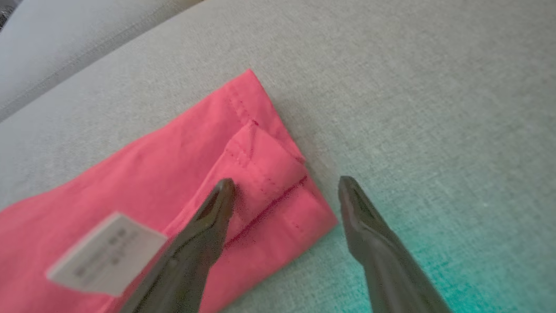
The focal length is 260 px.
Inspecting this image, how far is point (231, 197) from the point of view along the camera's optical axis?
0.099m

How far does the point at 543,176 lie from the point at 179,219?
14.7 centimetres

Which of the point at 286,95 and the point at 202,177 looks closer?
the point at 202,177

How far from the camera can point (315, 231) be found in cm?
9.9

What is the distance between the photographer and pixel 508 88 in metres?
0.116

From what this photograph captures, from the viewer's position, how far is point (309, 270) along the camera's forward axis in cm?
10.0

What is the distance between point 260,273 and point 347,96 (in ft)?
0.321

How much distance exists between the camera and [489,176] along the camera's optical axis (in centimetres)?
9.9

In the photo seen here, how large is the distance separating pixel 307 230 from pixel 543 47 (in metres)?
0.148

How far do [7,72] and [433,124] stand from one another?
66.7 centimetres

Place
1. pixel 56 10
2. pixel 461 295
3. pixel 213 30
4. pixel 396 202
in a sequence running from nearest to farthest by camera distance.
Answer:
pixel 461 295
pixel 396 202
pixel 213 30
pixel 56 10

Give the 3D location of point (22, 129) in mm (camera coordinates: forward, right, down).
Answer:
(241, -242, -26)

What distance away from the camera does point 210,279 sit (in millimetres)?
101

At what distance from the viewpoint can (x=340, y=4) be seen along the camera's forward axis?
189 millimetres

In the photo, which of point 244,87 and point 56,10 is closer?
point 244,87

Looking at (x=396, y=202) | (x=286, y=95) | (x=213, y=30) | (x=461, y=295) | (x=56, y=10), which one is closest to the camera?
(x=461, y=295)

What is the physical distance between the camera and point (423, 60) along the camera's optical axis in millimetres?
138

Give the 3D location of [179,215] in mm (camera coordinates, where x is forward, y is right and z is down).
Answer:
(112, -43, 26)

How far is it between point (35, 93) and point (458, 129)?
59.9 cm

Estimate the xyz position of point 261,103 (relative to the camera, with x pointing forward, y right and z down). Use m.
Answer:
(0.122, -0.008, -0.025)

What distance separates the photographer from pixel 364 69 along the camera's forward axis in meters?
0.146

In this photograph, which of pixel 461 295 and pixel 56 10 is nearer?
pixel 461 295

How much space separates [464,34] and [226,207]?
155 mm
